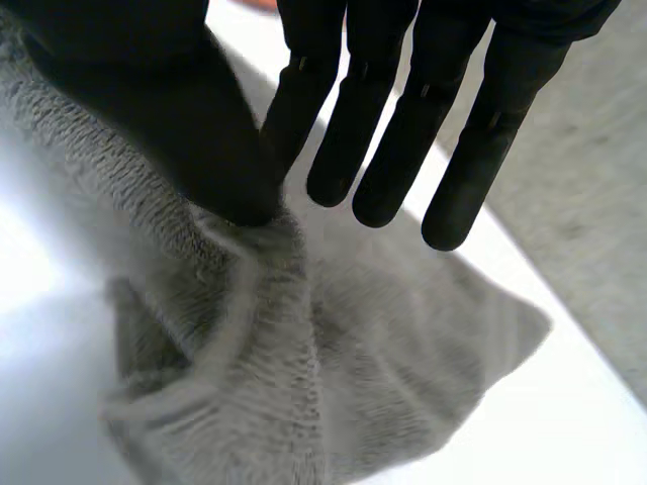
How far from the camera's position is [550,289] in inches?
22.40

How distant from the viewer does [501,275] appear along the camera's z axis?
474mm

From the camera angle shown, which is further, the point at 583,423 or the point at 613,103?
the point at 613,103

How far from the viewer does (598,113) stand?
0.516 m

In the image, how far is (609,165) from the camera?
51.4cm

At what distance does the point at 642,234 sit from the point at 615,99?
0.577 feet

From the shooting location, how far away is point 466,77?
0.620 metres

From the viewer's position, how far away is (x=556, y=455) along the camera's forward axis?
12.14 inches

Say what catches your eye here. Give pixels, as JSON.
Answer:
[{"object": "towel", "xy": [254, 375]}]

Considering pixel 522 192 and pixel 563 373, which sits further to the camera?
pixel 522 192

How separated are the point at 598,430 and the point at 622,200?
292mm

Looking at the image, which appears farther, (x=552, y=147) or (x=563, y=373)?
(x=552, y=147)

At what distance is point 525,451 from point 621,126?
43.6 centimetres

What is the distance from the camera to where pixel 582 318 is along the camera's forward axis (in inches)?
21.56

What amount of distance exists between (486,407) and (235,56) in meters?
0.364

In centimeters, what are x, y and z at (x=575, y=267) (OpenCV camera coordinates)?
(35.5, 3.9, 54.9)

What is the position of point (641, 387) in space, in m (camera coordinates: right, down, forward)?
(0.417, 0.193, 0.512)

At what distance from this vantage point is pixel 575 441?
0.341 meters
